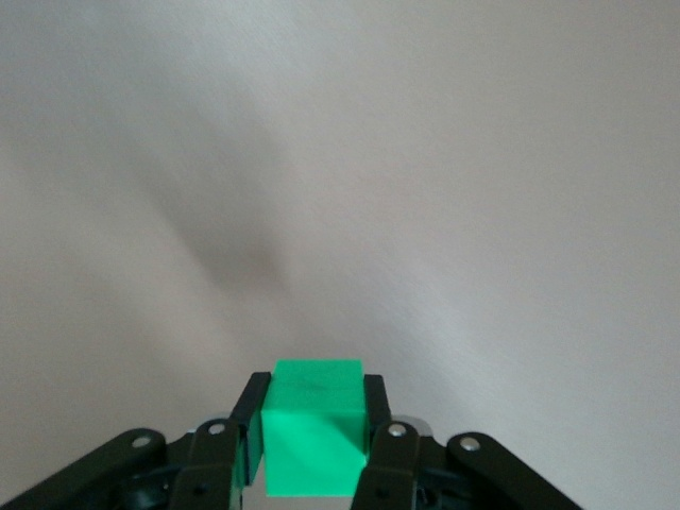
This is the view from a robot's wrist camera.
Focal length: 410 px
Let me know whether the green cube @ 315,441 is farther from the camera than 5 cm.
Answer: yep
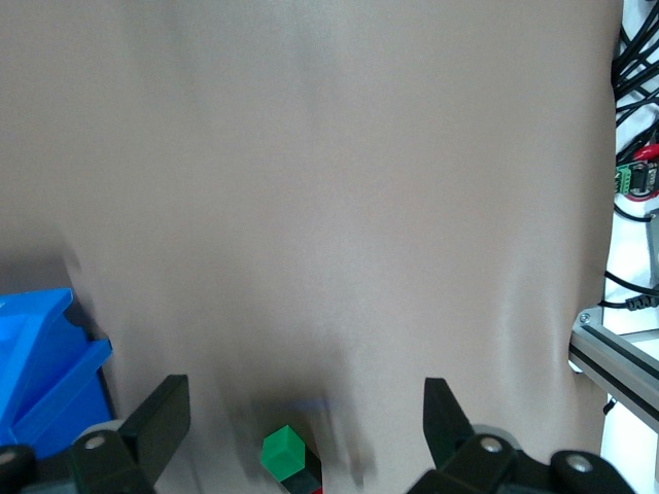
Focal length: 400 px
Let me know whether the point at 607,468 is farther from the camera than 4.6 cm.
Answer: yep
